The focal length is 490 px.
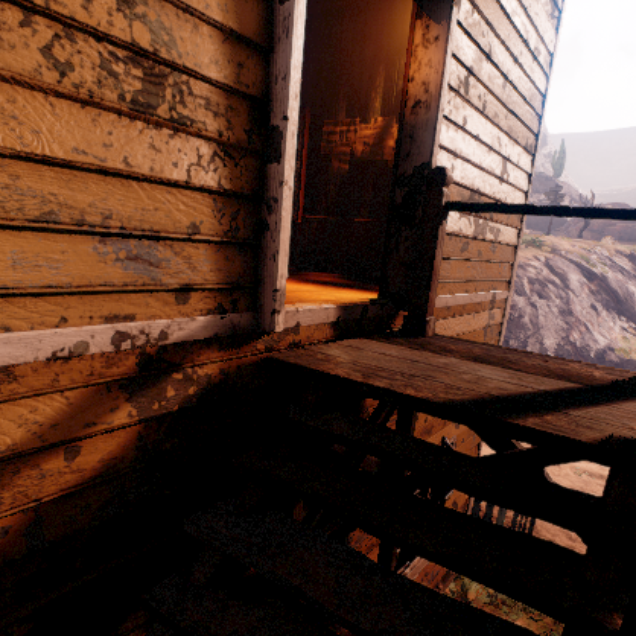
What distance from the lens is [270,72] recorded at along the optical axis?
244 cm

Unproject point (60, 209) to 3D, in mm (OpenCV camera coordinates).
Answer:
(-878, -359, 1729)

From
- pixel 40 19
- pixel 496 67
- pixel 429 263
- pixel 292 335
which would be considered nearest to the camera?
pixel 40 19

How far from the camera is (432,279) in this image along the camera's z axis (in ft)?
11.7

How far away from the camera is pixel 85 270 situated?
183cm

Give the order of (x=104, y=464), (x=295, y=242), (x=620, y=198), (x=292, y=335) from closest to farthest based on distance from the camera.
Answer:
(x=104, y=464)
(x=292, y=335)
(x=295, y=242)
(x=620, y=198)

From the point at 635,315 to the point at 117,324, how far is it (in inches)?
1156

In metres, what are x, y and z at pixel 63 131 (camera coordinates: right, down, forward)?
(-0.84, -0.61, 1.72)

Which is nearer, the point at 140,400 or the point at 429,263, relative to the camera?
the point at 140,400

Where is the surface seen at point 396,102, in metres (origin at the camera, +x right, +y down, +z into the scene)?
(1.11, -2.97, 7.25)

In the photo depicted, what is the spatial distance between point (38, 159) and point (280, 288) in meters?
1.19

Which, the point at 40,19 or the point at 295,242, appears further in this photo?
the point at 295,242

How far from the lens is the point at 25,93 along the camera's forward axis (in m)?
1.62

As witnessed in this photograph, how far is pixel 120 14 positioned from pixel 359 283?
4.73m

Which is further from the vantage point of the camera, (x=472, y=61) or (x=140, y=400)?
(x=472, y=61)

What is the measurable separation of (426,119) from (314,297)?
162 centimetres

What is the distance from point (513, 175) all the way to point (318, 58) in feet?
12.8

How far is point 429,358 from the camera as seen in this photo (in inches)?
113

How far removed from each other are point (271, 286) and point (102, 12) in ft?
4.06

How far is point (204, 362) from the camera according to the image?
7.69ft

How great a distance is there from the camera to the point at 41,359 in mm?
1723

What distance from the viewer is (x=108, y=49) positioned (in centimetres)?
182

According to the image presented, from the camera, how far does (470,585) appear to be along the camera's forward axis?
738 centimetres
